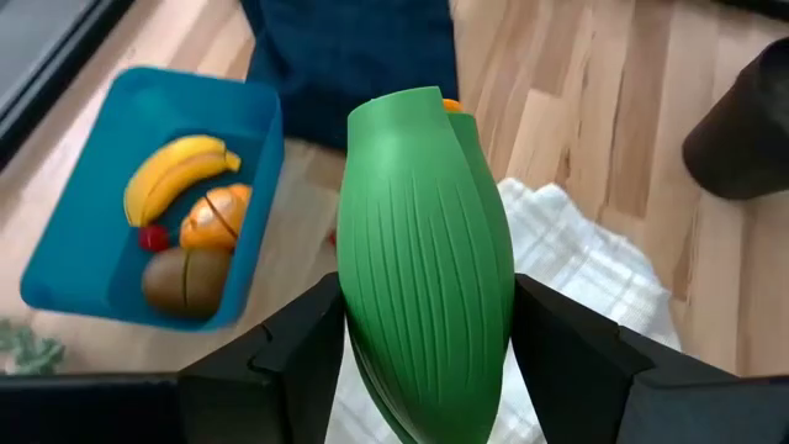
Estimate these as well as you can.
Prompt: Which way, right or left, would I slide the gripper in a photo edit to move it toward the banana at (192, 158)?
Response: left

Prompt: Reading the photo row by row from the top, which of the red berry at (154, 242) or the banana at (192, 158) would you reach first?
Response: the banana

